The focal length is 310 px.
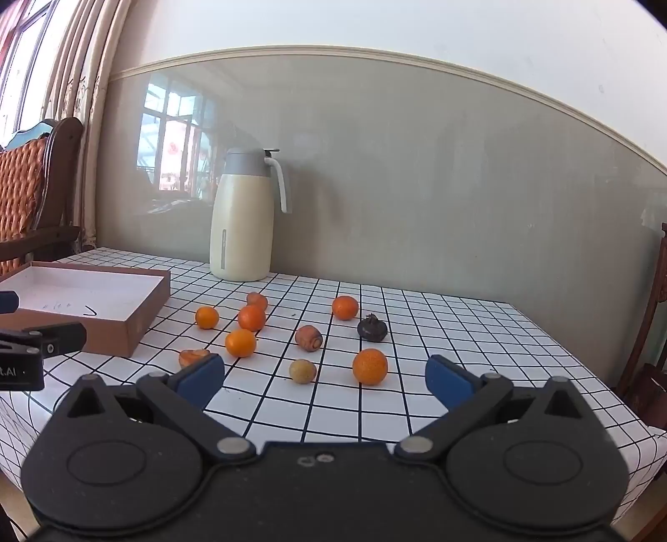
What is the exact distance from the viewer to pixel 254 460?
5.3cm

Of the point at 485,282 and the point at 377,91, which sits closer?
the point at 377,91

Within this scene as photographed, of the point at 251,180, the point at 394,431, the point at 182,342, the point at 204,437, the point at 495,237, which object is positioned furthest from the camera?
the point at 495,237

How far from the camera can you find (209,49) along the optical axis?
65.0 centimetres

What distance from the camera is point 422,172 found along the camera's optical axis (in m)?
0.673

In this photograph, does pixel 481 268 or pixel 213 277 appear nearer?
pixel 213 277

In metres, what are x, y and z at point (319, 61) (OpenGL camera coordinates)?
(-0.014, 0.546, -0.626)

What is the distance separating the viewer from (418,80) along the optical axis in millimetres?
614

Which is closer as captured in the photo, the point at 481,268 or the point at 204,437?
the point at 204,437

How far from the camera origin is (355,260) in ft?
2.432

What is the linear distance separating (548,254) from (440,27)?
26.76 inches

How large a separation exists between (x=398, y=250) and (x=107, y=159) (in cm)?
90.8

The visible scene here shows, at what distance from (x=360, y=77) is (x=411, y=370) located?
25.89 inches

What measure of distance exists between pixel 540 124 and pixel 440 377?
2.766ft

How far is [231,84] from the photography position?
0.660 m

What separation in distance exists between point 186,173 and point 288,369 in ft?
2.096

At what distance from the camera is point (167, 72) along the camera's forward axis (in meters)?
0.660

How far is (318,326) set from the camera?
1.558 ft

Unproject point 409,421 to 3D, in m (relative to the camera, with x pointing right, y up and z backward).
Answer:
(0.081, -0.134, -0.275)

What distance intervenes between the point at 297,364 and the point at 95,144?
935mm

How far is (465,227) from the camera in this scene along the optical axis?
0.693 metres

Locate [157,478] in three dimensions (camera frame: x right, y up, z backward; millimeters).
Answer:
(-30, -35, -42)

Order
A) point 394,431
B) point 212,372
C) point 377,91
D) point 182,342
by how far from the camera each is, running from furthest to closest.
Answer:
1. point 377,91
2. point 182,342
3. point 394,431
4. point 212,372
